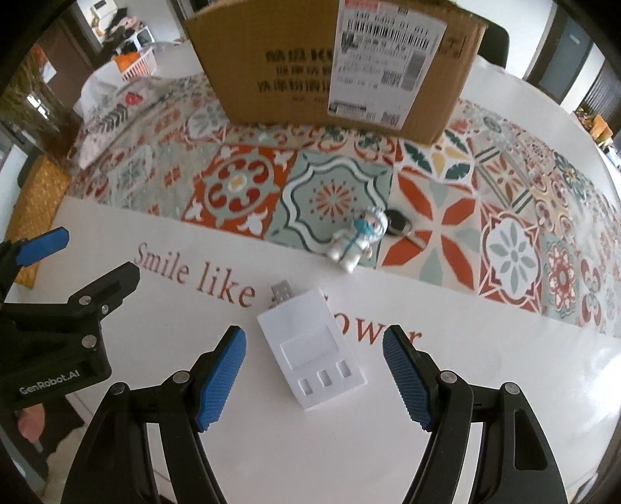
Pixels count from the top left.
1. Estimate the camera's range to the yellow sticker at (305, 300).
I can't tell, because I don't see any yellow sticker.
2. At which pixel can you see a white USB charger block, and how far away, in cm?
(313, 351), 14.9 cm
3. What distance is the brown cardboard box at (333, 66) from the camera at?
The camera is 14.3 cm from the brown cardboard box at (333, 66).
